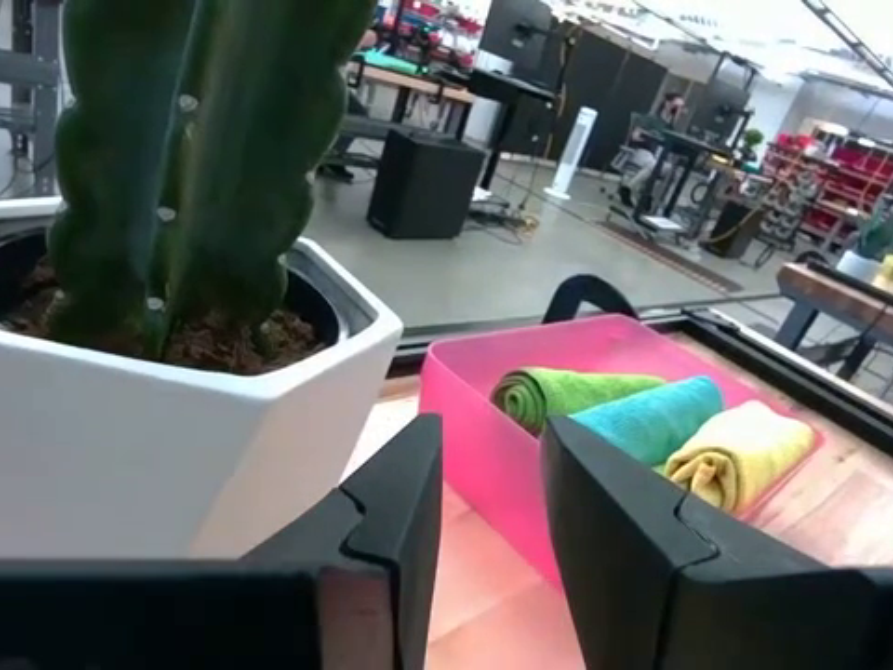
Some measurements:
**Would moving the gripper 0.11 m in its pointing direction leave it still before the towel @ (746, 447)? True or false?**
True.

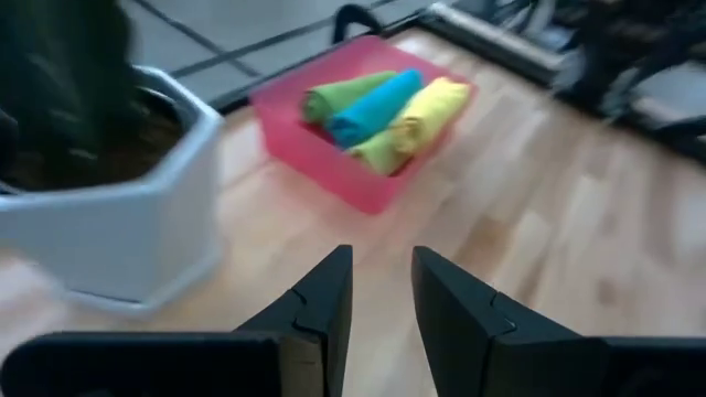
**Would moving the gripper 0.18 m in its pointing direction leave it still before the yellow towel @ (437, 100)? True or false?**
True.

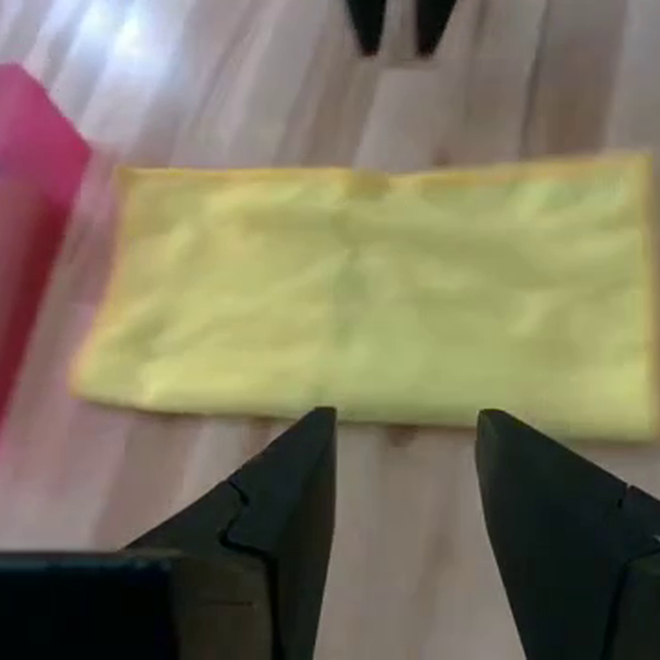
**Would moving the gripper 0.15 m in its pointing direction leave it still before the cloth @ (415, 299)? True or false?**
True.

